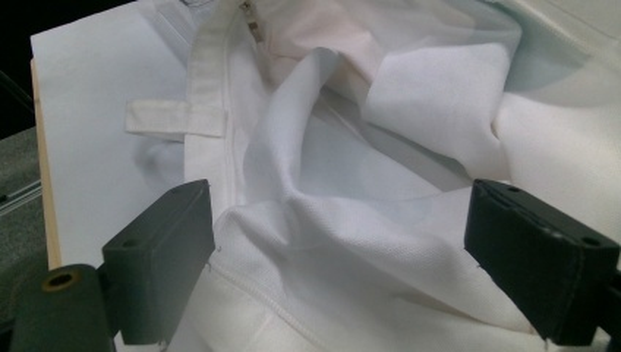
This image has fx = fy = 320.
Prompt: What depth would a depth sensor at the camera report for the surface at (494, 22)?
a: 29 centimetres
b: 18 centimetres
Response: b

Prompt: What depth would a depth sensor at the camera report for the surface at (66, 235)?
a: 40 centimetres
b: 23 centimetres
Response: b

Prompt: What depth would a depth sensor at the camera report for the surface at (431, 100)?
a: 11 centimetres
b: 18 centimetres
Response: b

Prompt: What depth would a depth sensor at the camera report for the surface at (419, 96)?
a: 28 centimetres
b: 19 centimetres
Response: b

Prompt: What depth would a depth sensor at the camera report for the surface at (279, 329)?
a: 12 centimetres
b: 60 centimetres
c: 27 centimetres
d: 130 centimetres
Response: a

